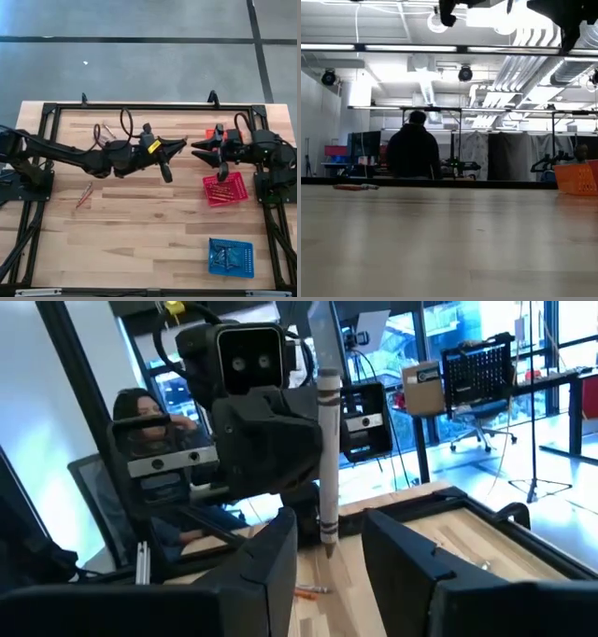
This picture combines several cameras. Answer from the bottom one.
gap fingertips the crayon near (326, 460) = 3 cm
